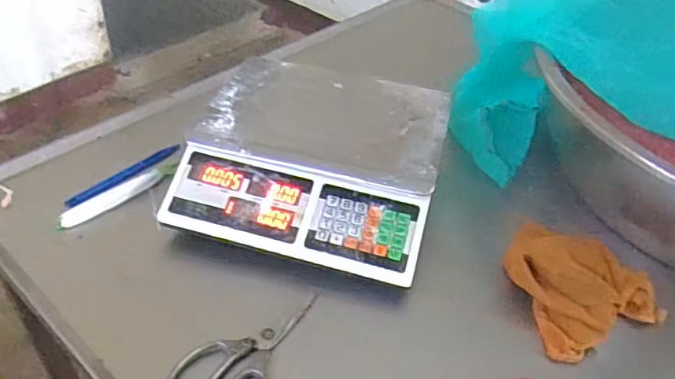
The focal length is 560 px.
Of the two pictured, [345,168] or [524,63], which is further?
[524,63]

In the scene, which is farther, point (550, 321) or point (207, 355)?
point (550, 321)

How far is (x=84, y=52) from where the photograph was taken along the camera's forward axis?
2.142 metres

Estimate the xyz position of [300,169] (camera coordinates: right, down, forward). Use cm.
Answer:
(-4.6, -2.5, 69.3)

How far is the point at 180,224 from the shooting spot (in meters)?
0.685

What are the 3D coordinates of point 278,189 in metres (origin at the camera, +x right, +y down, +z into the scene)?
(-0.074, 0.000, 0.693)

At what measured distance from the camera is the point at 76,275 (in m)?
0.699

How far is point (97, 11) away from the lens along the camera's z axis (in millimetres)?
2145

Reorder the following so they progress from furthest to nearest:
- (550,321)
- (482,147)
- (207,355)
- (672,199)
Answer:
(482,147) > (672,199) > (550,321) > (207,355)

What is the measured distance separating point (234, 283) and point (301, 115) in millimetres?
243

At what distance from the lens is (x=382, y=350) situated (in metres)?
0.646

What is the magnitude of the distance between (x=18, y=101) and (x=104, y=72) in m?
0.346

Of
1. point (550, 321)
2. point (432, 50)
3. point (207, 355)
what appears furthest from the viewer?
point (432, 50)

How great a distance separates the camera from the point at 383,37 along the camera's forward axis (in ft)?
3.916

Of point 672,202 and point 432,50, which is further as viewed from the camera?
point 432,50

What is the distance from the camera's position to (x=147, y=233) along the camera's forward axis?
733 millimetres

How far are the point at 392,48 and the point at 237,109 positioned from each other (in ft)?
1.722

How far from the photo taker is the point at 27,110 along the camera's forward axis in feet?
6.539

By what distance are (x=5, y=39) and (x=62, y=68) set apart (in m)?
0.204

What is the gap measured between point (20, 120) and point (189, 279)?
5.195 feet

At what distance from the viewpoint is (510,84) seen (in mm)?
873

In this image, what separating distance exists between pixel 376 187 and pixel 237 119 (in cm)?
20.8

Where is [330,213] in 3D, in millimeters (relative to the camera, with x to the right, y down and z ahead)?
(-9, 29, 674)
